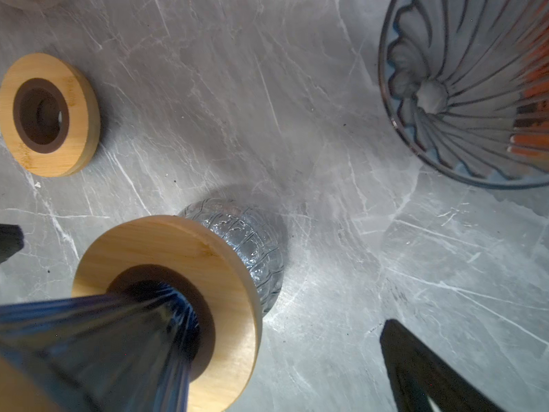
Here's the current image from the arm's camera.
Query: How far does point (391, 278) lie from the point of view of this shot?
(a) 331 mm (b) 200 mm
Result: (b)
Query: Does point (26, 117) fall at a range of less than 100 mm from the camera?
(a) No (b) Yes
Result: (a)
Query: What's the camera's distance to point (508, 192)?
(a) 364 mm (b) 178 mm
Result: (b)
